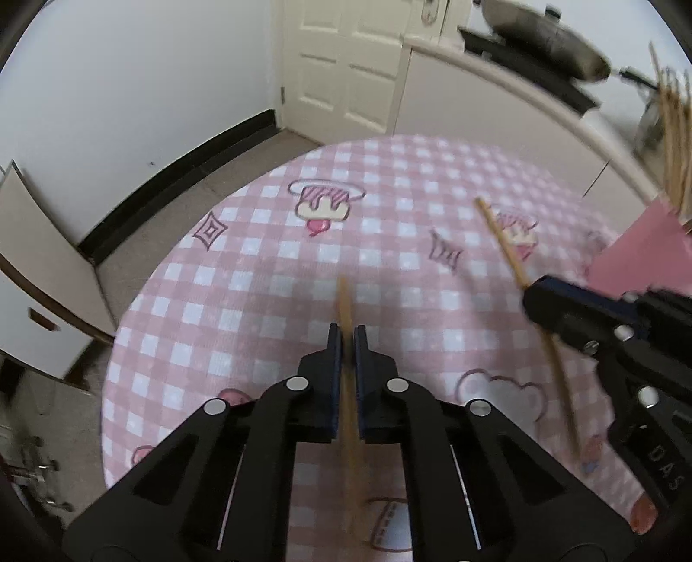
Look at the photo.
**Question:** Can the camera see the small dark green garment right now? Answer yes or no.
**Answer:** no

**Question:** I need to know which is nearer the camera, the point at 246,379 or the point at 549,128.
**Answer:** The point at 246,379 is in front.

**Question:** Depth check: is the point at 328,422 in front of the point at 337,288 from the camera's point of view? Answer yes or no.
**Answer:** yes

